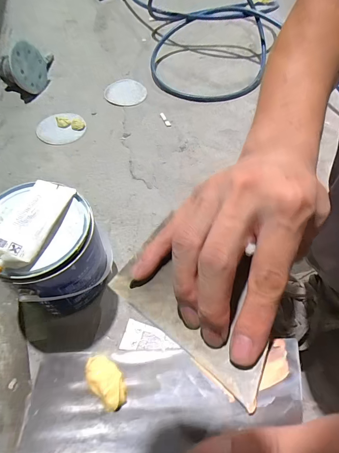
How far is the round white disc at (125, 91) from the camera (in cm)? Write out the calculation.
Edge pixels: (103, 92), (147, 92)
Real size ≈ 12.2 cm
Size in pixels = 147 − 103 = 44 px
Focal length ≈ 290 px
Depth = focal length × real size ÷ size in pixels = 290 × 12.2 ÷ 44 = 80.4 cm
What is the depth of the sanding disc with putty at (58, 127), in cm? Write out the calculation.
Edge pixels: (35, 132), (86, 126)
Real size ≈ 12.6 cm
Size in pixels = √((86 − 35)² + (132 − 126)²) = 51 px
Depth = focal length × real size ÷ size in pixels = 290 × 12.6 ÷ 51 = 71.6 cm
